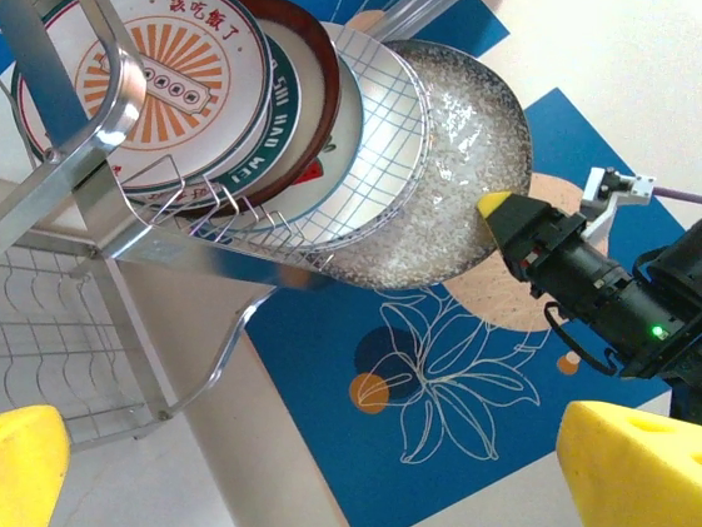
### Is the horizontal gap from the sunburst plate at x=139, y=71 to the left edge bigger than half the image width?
no

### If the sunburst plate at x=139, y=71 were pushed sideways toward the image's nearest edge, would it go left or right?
left

